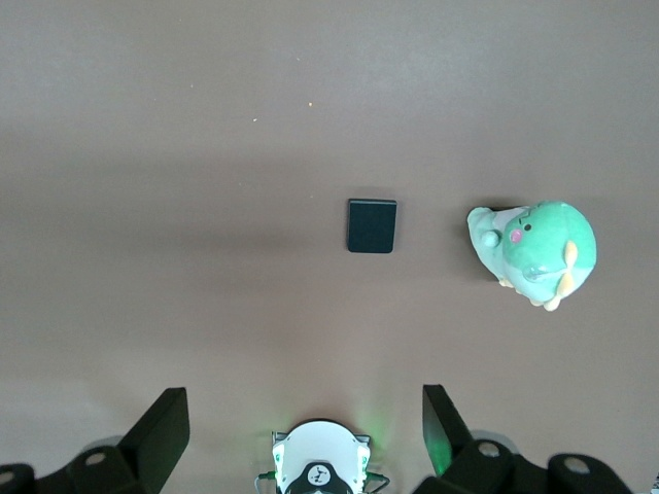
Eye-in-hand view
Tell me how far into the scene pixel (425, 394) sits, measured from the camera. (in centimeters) 14.9 centimeters.
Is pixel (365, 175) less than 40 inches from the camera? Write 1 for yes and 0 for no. 1
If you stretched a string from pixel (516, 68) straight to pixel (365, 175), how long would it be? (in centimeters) Straight line: 25.3 centimeters.
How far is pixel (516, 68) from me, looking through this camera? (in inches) Somewhere near 21.4 inches.
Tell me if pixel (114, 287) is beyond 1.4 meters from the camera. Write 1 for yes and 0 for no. 0
